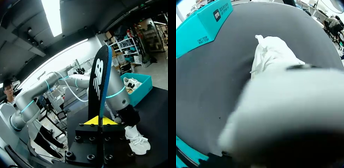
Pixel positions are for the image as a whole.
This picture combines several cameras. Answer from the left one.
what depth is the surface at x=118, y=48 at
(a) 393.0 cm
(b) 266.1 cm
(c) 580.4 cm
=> (a) 393.0 cm
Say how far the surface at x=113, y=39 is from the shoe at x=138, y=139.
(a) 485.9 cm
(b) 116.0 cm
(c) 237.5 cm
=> (a) 485.9 cm
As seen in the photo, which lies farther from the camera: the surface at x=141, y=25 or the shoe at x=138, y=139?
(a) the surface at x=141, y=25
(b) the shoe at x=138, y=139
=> (a) the surface at x=141, y=25
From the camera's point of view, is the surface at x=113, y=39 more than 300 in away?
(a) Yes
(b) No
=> (b) No
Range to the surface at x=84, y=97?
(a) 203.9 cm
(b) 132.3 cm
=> (b) 132.3 cm
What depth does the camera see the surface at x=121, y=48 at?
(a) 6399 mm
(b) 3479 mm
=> (b) 3479 mm
